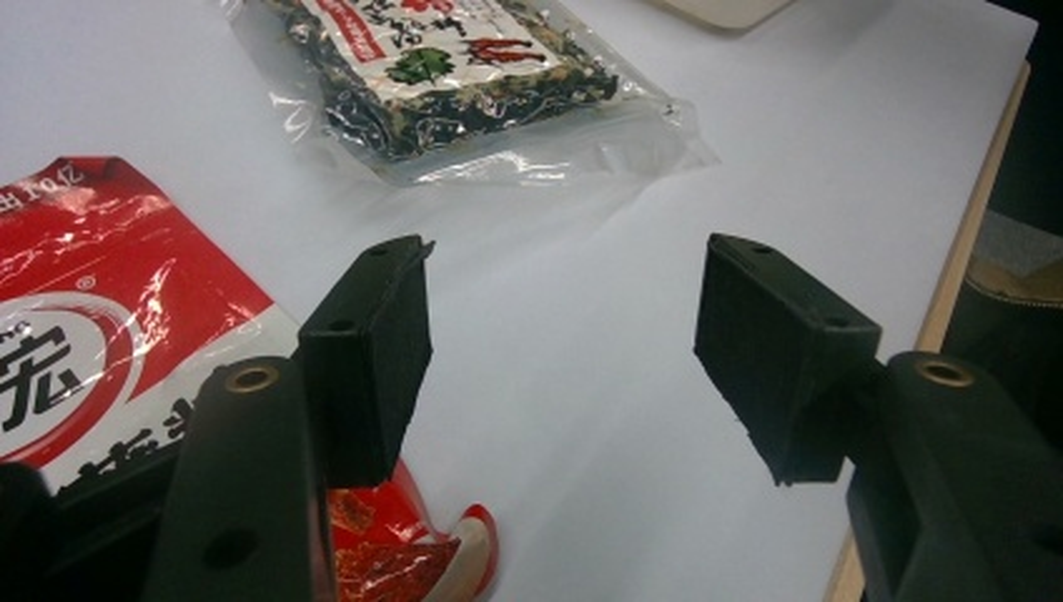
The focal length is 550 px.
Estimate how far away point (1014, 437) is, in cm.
6.1
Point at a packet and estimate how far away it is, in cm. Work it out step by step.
Position in the image: (462, 91)
Edges: (272, 92), (660, 92)
Size in the image = 660 - 272 = 388 px
Real size ≈ 18.5 cm
Distance = focal length * real size / size in the image = 550 * 18.5 / 388 = 26.2 cm
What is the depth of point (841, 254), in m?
0.24
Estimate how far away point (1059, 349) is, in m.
0.24
